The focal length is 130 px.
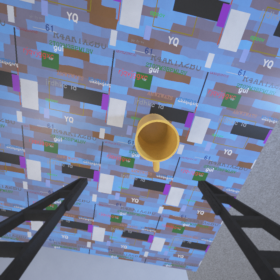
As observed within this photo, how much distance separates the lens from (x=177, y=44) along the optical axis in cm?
22.7

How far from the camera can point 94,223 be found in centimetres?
36.1

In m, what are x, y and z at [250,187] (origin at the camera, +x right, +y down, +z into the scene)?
(1.198, 0.511, 1.367)

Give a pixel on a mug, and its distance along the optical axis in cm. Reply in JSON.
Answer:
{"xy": [156, 140], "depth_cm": 27.8}

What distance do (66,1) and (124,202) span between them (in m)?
0.425

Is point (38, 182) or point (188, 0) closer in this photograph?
point (188, 0)

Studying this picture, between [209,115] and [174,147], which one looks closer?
[174,147]

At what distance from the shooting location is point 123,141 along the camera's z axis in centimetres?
28.5

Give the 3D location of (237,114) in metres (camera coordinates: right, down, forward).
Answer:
(0.203, -0.052, 0.262)

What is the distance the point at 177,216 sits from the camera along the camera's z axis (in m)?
0.347

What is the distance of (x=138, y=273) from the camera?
0.453 meters

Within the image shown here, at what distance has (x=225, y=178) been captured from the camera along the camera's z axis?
0.307 metres

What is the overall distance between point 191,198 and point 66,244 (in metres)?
0.405

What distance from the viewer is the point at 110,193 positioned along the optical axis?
0.329 meters

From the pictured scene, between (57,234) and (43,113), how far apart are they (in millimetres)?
359

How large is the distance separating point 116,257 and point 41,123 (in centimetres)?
45.3

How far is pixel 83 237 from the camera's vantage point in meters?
0.379
